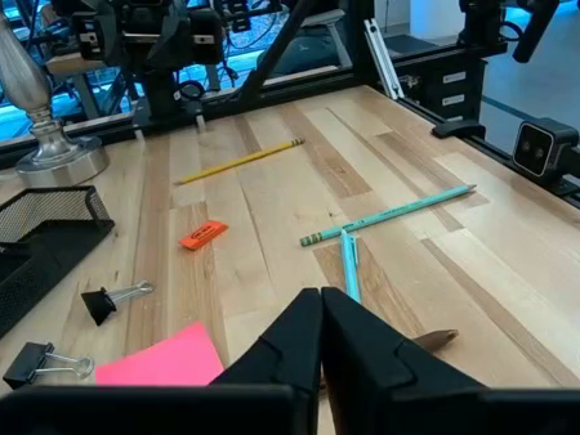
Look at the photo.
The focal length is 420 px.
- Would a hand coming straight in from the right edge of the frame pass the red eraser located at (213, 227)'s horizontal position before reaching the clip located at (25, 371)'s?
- yes
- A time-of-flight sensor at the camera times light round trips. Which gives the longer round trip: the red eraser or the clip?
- the red eraser
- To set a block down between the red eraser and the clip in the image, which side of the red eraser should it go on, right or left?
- left
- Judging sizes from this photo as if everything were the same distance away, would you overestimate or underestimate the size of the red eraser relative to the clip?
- underestimate
